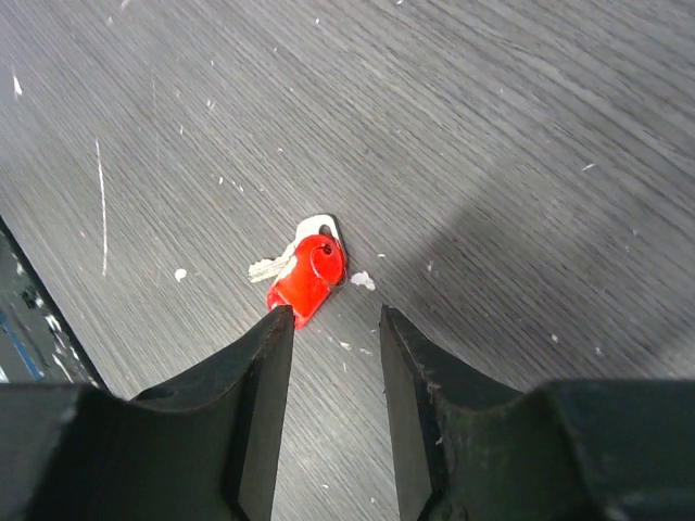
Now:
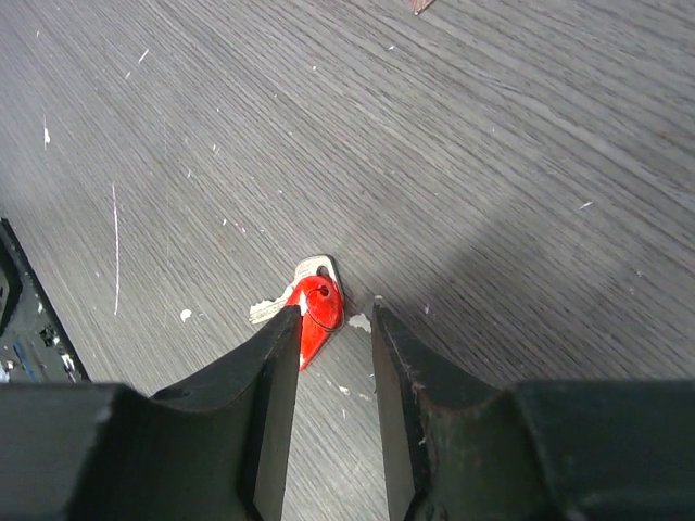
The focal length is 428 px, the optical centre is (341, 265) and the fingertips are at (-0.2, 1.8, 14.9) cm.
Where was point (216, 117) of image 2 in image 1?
[210, 71]
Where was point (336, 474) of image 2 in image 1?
[336, 424]
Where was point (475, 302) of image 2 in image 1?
[477, 260]
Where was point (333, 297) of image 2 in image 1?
[335, 255]
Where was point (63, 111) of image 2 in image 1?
[35, 59]
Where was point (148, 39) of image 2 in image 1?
out of view
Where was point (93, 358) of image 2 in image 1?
[82, 320]
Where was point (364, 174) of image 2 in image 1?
[369, 133]
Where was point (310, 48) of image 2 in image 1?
[312, 0]
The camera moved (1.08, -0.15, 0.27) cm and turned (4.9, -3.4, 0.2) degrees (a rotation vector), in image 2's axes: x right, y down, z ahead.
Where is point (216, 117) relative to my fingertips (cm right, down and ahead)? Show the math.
Same point in image 1: (210, 71)
Lens distortion: small
Without the rotation = (210, 71) rotated by (-4.9, 3.4, -0.2) degrees = (241, 117)
Shift in x = 241 - 216 = 25 px
Pixels from centre = 241 - 341 = -100 px
Depth = (focal length · move right - pixels from centre · move ahead) / shift = (428 · 1.08 - (-100) · 0.27) / 25 = (462.24 - (-27)) / 25 = 489.24 / 25 = 19.6 cm
Right of the camera = (x - centre x) · depth / focal length = (216 - 341) · 19.6 / 428 = -5.7 cm
Down from the camera = (y - centre y) · depth / focal length = (117 - 265) · 19.6 / 428 = -6.8 cm
Offset = (right, down, depth) - fingertips = (-5.7, -6.8, 19.6) - (-0.2, 1.8, 14.9) = (-5.5, -8.6, 4.7) cm
If I closed now, would that point be between the fingertips? no
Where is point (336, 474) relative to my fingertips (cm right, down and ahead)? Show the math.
Same point in image 1: (336, 424)
Lens distortion: small
Without the rotation = (336, 424) rotated by (-4.9, 3.4, -0.2) degrees = (362, 467)
Shift in x = 362 - 336 = 26 px
Pixels from centre = 362 - 341 = 21 px
Depth = (focal length · move right - pixels from centre · move ahead) / shift = (428 · 1.08 - 21 · 0.27) / 26 = (462.24 - 5.67) / 26 = 456.57 / 26 = 17.6 cm
Right of the camera = (x - centre x) · depth / focal length = (336 - 341) · 17.6 / 428 = -0.2 cm
Down from the camera = (y - centre y) · depth / focal length = (474 - 265) · 17.6 / 428 = 8.6 cm
Offset = (right, down, depth) - fingertips = (-0.2, 8.6, 17.6) - (-0.2, 1.8, 14.9) = (0.0, 6.8, 2.7) cm
If I closed now, would that point be between the fingertips? no
